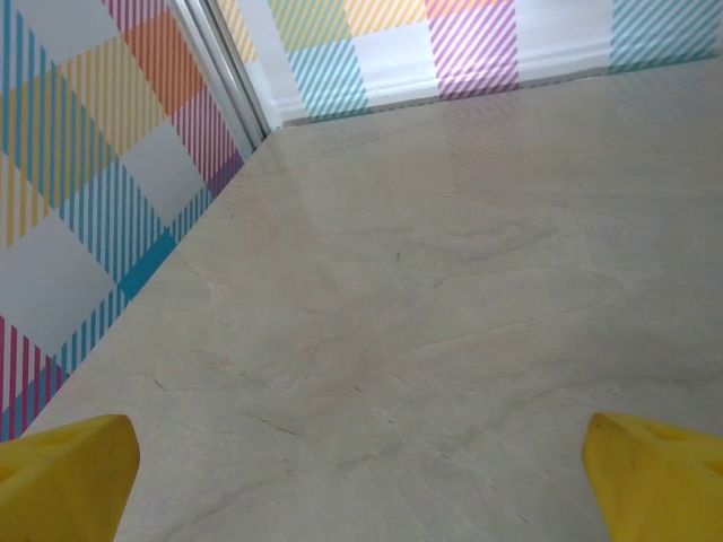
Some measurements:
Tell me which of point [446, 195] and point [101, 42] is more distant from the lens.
point [101, 42]
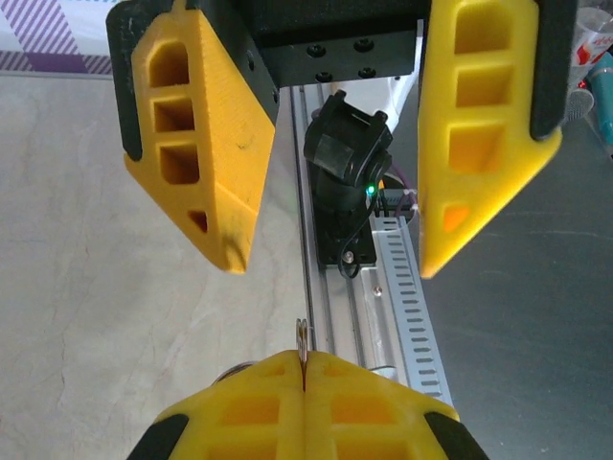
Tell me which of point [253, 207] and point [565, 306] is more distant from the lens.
point [565, 306]
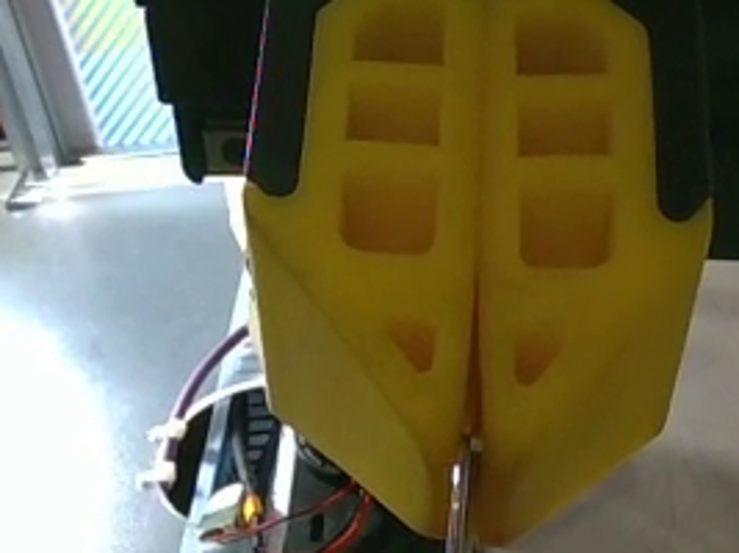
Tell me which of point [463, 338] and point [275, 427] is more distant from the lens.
point [275, 427]
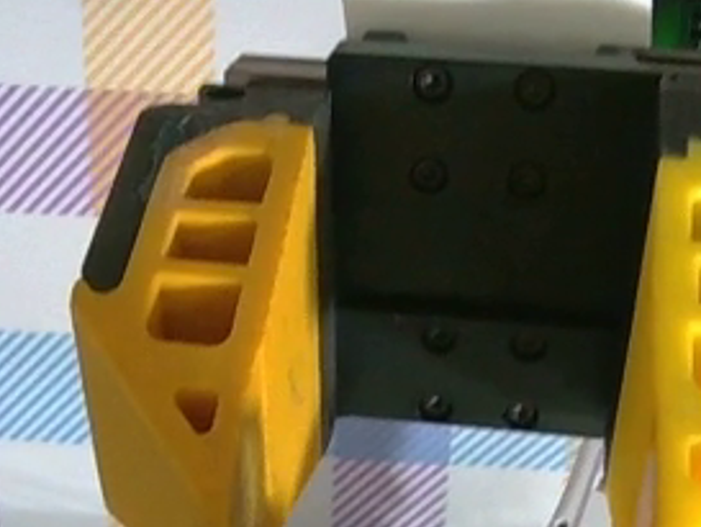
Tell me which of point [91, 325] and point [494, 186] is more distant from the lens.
point [494, 186]
